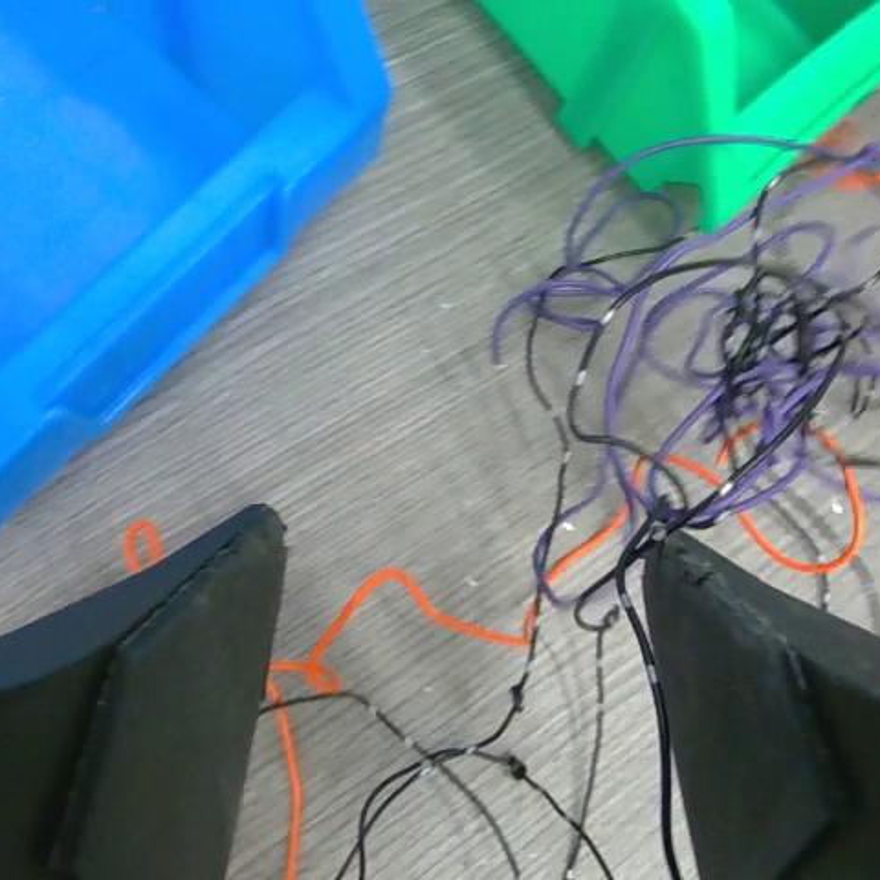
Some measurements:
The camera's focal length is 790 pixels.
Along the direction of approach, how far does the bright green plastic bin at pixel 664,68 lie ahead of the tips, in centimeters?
13.7
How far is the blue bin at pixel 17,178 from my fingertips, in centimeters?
17.8
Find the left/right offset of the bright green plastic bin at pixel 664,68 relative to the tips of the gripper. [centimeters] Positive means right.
5.5
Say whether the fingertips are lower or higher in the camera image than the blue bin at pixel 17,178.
lower
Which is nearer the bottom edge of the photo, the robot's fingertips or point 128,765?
point 128,765
